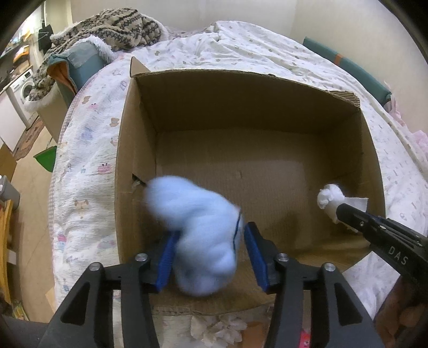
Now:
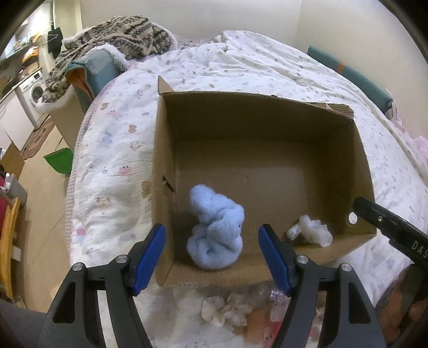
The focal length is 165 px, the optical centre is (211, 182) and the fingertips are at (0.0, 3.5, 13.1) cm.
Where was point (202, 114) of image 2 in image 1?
[185, 99]
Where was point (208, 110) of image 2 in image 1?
[192, 93]
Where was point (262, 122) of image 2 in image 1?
[258, 108]
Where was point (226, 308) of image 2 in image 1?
[218, 325]
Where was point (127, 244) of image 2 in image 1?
[107, 252]
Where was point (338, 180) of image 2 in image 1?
[344, 174]
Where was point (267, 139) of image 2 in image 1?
[263, 129]
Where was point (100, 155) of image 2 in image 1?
[79, 152]
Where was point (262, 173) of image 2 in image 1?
[259, 168]
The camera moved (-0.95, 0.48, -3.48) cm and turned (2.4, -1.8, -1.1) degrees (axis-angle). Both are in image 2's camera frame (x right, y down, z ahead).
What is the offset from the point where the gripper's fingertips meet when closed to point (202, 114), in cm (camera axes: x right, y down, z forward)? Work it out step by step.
In image 1: (185, 99)
Lens distortion: too large to triangulate
Estimated depth ≈ 18.5 cm
Right of the camera ≈ -1.1 cm
Down from the camera ≈ -8.1 cm
Offset = (right, down, depth) - fingertips = (-1.1, -8.1, 18.5) - (0.0, 3.5, 13.1) = (-1.1, -11.6, 5.4) cm
Between the fingers? no
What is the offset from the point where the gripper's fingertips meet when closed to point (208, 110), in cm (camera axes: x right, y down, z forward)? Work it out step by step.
In image 1: (192, 93)
Lens distortion: too large to triangulate
Estimated depth ≈ 17.8 cm
Right of the camera ≈ -0.4 cm
Down from the camera ≈ -8.3 cm
Offset = (right, down, depth) - fingertips = (-0.4, -8.3, 17.8) - (0.0, 3.5, 13.1) = (-0.4, -11.8, 4.7) cm
Between the fingers? no
